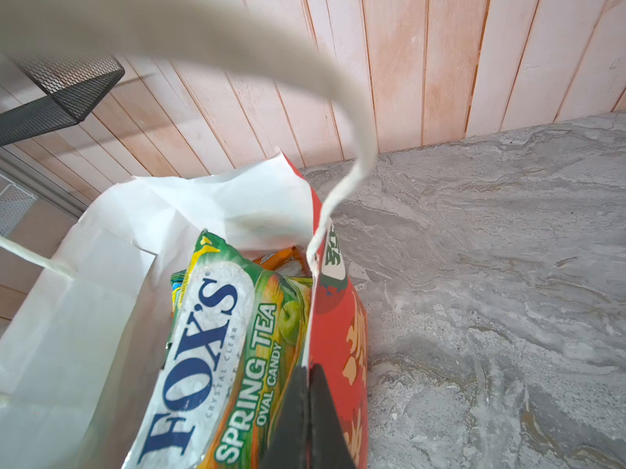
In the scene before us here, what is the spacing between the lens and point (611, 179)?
0.339m

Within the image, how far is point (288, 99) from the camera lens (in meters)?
0.417

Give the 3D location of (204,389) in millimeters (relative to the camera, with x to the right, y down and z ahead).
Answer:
(-49, 64, 116)

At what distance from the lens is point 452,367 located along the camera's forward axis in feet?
0.945

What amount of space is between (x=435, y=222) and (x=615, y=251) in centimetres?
18.2

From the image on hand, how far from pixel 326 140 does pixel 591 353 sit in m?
0.417

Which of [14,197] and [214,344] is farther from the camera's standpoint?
[14,197]

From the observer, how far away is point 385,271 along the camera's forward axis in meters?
0.363

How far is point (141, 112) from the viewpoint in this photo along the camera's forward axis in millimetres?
456

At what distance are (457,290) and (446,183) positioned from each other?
0.162 meters

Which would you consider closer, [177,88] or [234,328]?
[234,328]

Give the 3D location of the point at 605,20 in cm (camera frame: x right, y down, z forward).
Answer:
(33.8, -23.2, 30.9)

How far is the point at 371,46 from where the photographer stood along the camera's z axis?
1.145 ft

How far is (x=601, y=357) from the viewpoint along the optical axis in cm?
26.0

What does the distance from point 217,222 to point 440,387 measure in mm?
276

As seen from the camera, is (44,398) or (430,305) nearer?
(44,398)

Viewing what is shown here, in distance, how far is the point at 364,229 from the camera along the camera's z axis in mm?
408

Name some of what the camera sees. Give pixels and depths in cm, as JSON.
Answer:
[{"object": "paper bag", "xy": [83, 308], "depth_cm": 16.3}]
